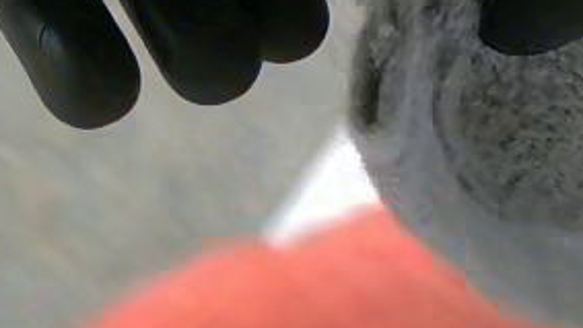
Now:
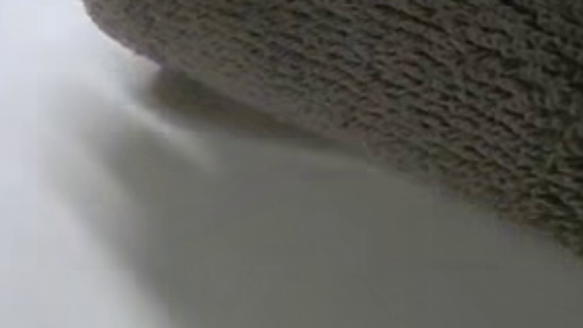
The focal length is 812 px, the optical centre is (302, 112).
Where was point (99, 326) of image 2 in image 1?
out of view
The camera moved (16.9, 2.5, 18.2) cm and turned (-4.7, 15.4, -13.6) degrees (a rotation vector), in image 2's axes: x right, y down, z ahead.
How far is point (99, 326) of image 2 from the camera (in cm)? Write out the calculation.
Match in image 1: out of view, so can't triangulate
Depth ≈ 16.6 cm
